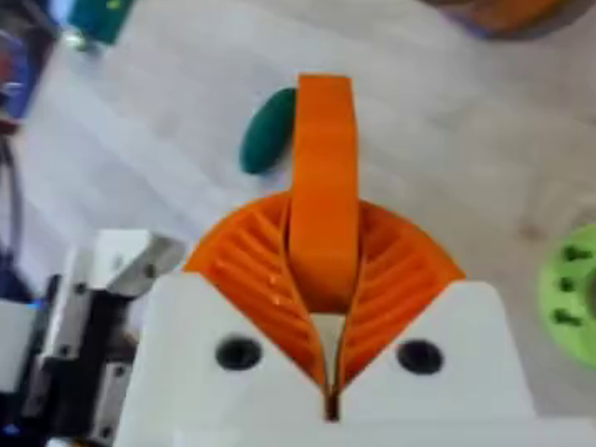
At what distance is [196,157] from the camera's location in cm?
66.0

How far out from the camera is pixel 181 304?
4.86 inches

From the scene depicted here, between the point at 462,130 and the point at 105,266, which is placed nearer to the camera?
the point at 105,266

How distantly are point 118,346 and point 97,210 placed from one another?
0.396 m

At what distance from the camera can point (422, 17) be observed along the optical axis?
0.500 metres

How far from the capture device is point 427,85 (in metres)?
0.483

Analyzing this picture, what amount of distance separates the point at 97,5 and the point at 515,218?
711mm

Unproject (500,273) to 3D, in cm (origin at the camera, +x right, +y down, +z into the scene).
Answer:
(13.8, 3.4, 41.2)

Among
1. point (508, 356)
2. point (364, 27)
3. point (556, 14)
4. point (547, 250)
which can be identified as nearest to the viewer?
point (508, 356)

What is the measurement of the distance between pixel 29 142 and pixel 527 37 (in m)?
0.772

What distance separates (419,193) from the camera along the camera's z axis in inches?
18.36

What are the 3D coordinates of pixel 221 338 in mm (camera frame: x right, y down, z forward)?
(-14, 22, 116)

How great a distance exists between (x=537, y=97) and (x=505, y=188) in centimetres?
6.9

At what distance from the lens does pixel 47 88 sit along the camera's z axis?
941 millimetres

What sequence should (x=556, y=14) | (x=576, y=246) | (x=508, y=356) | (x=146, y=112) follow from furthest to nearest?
(x=146, y=112) > (x=556, y=14) > (x=576, y=246) > (x=508, y=356)

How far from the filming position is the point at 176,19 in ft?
2.456

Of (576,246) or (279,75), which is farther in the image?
(279,75)

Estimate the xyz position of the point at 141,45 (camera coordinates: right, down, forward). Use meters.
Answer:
(-0.204, -0.233, 0.789)

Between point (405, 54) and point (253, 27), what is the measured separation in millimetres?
210

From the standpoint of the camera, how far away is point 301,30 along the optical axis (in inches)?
23.41

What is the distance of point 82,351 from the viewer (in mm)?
402

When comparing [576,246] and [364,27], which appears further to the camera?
[364,27]

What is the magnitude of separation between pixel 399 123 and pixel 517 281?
16.3 cm
